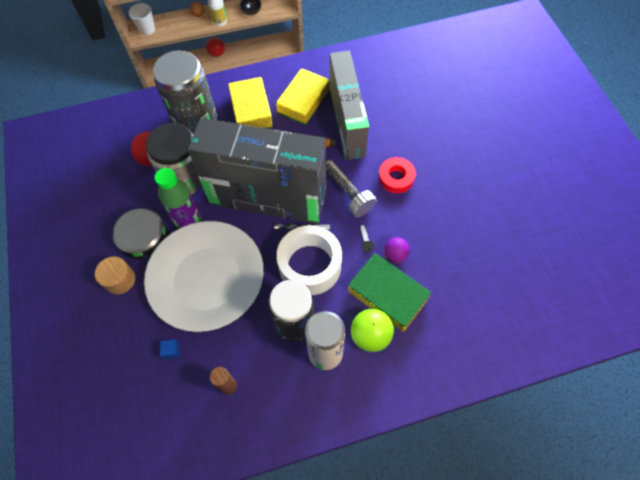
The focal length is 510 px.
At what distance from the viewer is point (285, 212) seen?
883mm

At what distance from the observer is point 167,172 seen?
2.556ft

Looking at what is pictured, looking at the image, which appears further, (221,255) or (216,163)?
(221,255)

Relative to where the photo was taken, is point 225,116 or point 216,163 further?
point 225,116

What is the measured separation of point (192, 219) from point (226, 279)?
0.391 ft

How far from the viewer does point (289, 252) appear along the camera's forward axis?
33.57 inches

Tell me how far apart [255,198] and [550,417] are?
127.2 cm

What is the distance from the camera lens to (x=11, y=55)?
7.558 feet

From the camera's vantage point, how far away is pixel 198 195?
0.927 metres

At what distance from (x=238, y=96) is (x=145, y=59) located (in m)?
1.539

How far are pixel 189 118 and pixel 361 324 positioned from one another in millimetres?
489

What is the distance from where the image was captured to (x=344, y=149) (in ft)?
3.108

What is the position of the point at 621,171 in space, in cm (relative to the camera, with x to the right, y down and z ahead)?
(55.4, -12.6, 93.7)

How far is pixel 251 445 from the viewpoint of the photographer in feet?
2.430

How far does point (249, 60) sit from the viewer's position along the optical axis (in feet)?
7.371

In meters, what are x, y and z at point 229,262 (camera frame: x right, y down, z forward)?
(-0.153, 0.038, 0.864)

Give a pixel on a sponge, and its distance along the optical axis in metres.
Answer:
(303, 96), 0.984 metres

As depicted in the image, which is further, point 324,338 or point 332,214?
point 332,214

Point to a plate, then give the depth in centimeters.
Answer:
[203,276], 85.3 centimeters
